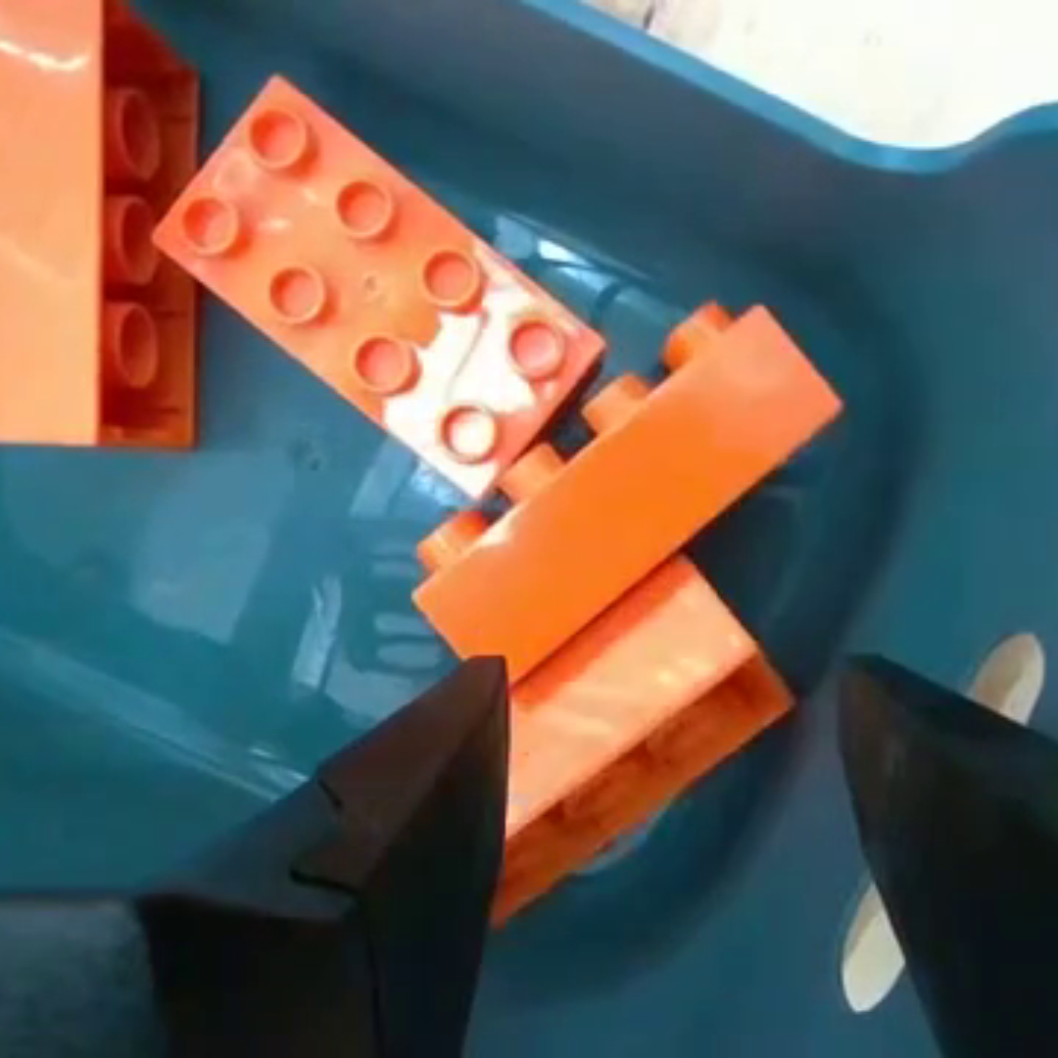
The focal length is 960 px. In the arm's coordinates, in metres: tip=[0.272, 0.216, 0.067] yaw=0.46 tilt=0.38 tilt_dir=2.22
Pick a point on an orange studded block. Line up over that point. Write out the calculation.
Orange studded block: at (533, 571)
Spot straight below the gripper: (669, 676)
Offset right in the image ≈ -0.019 m
Offset up in the image ≈ 0.015 m
Image right, in the arm's axes = (cos(yaw), sin(yaw)) = (cos(0.46), sin(0.46)) = (0.896, 0.444)
Image up, in the arm's axes = (-sin(yaw), cos(yaw)) = (-0.444, 0.896)
Move = offset right × image right + offset up × image up = -0.019 × (0.896, 0.444) + 0.015 × (-0.444, 0.896) = (-0.024, 0.005) m
Goal = tip + move = (0.272, 0.216) + (-0.024, 0.005) = (0.248, 0.221) m
Distance to move = √((-0.024)² + 0.005²) = 0.025 m
Lined up already (within 0.02 m)? 0.025 ≥ 0.02, so no
